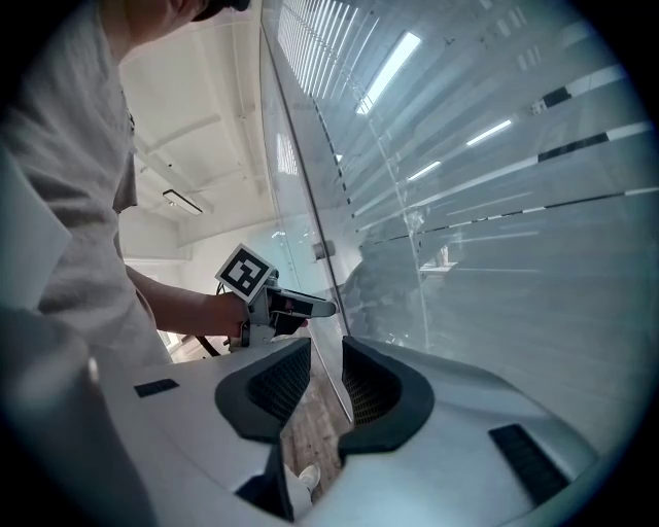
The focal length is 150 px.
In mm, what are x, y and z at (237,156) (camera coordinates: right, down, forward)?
(-1781, -2112, 2487)

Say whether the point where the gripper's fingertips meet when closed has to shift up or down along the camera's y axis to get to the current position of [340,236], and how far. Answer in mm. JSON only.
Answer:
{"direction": "up", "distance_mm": 98}

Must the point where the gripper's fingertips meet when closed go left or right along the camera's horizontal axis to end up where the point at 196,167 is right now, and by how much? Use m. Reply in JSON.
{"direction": "left", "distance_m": 2.668}

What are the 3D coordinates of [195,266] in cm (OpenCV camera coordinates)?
(-391.2, 9.0, 380.9)

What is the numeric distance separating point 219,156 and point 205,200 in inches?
69.77

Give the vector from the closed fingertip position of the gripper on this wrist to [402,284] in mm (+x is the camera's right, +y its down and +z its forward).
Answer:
(86, -30, 46)

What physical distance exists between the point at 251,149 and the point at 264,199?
6.483 ft

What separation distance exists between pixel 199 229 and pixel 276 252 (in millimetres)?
2576

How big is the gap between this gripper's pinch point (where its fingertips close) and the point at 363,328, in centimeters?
17.2

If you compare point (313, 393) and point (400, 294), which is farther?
point (313, 393)

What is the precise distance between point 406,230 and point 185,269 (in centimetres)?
560.3

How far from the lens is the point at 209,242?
398.6 centimetres

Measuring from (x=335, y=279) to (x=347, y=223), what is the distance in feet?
0.39

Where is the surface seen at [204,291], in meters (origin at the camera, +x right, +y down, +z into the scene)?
(-3.576, 0.841, 3.818)

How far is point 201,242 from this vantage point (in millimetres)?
3916

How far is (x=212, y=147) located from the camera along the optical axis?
2084 millimetres

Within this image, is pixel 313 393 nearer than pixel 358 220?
No

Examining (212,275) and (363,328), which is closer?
(363,328)

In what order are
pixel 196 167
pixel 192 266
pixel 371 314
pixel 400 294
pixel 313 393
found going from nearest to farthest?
pixel 400 294, pixel 371 314, pixel 313 393, pixel 196 167, pixel 192 266

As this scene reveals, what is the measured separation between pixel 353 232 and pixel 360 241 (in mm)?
20

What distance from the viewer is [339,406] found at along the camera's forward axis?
1043 mm

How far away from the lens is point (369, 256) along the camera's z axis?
196mm

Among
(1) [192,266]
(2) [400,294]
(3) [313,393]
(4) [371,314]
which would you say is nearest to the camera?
(2) [400,294]

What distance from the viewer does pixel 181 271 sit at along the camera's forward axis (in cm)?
367.6

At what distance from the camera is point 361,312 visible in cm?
24.9

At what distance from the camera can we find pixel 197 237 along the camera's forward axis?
153.15 inches

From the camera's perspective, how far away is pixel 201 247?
390.3cm
